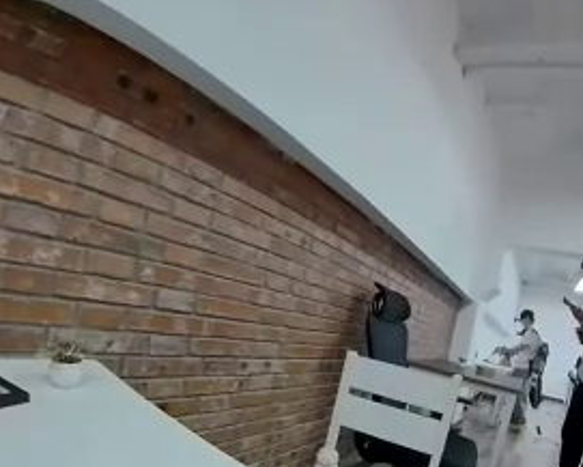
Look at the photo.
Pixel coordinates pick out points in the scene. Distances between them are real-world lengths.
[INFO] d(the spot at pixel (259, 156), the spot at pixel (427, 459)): 127 cm
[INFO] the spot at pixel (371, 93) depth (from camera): 126 cm
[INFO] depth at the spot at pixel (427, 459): 98 cm
